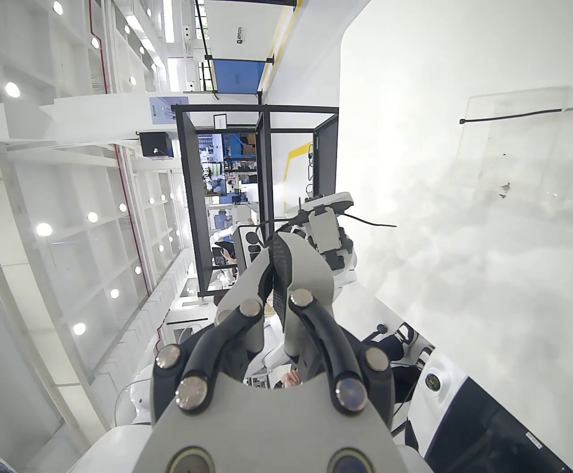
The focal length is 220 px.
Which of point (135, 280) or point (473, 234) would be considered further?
point (135, 280)

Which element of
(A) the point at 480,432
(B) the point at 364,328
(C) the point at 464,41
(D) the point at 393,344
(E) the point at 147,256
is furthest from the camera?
(E) the point at 147,256

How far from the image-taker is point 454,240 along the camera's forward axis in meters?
0.286

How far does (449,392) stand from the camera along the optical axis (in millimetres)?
471

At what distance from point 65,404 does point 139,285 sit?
2299mm

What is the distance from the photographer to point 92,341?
8.856ft

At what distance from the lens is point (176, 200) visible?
17.432ft

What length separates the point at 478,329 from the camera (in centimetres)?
26.0

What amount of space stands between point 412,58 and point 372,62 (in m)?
0.115

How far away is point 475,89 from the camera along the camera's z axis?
231mm

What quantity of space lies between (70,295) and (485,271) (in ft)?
11.702

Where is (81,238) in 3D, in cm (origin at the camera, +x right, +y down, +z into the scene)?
(-255.9, 3.8, 273.3)

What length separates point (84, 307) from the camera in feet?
8.679

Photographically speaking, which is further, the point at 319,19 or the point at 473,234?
the point at 319,19

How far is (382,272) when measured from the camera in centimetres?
45.1

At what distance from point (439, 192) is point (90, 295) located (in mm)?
3716

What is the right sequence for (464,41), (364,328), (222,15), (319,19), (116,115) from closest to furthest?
(464,41), (364,328), (319,19), (222,15), (116,115)

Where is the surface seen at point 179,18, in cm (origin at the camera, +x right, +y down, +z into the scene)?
(-188.6, -420.3, 380.8)

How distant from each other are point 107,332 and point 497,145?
13.652ft

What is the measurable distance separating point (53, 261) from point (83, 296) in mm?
616

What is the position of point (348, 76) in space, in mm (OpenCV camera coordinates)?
(171, -379, 492)

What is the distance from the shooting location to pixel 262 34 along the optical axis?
2.390 meters

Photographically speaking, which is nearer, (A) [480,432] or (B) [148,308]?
(A) [480,432]
